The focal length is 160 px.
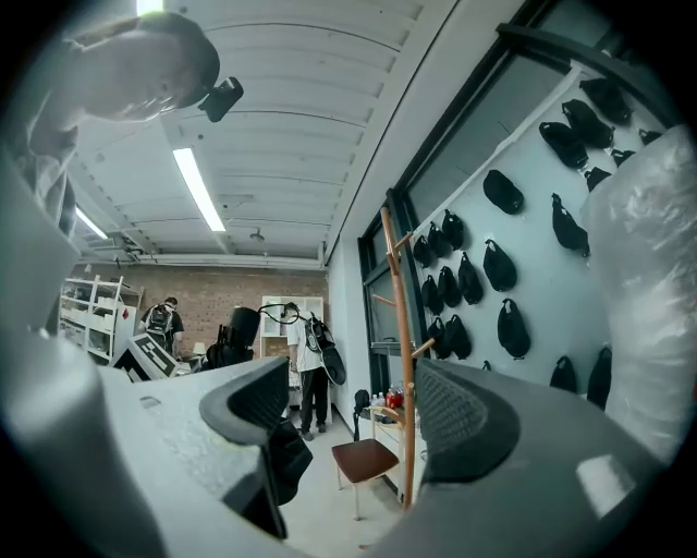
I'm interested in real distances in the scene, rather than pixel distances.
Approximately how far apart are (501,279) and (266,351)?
3078 millimetres

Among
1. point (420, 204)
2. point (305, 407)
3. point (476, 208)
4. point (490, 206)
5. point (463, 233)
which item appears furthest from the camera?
point (305, 407)

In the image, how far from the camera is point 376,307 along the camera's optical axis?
1938mm

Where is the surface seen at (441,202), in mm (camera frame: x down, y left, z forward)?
(-604, -731, 1113)

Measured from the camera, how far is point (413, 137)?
1039 millimetres

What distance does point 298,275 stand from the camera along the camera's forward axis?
3.168 m

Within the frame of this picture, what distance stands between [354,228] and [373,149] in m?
1.093

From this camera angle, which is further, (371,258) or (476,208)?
(371,258)

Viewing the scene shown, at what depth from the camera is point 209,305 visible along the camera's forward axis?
2478 millimetres

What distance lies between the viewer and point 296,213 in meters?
2.235

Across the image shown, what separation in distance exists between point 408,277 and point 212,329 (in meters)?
3.198

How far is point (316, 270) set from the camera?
3307 mm

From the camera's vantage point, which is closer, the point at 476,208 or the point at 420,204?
the point at 476,208

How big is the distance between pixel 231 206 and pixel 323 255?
1.741m

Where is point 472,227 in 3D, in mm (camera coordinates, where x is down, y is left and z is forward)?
(-313, -740, 821)

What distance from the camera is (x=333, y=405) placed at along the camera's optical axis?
237.7 centimetres

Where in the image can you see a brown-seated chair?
(363,461)

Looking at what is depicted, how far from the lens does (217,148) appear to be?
1122 millimetres
